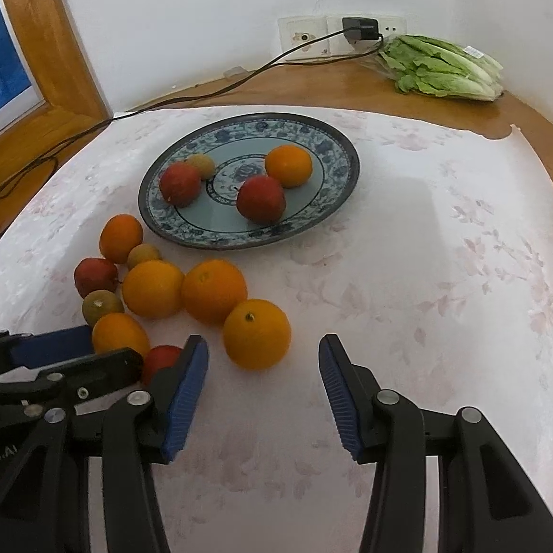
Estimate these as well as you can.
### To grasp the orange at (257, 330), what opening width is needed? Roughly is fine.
approx. 3 cm

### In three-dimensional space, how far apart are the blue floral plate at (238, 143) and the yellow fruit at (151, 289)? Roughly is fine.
approx. 17 cm

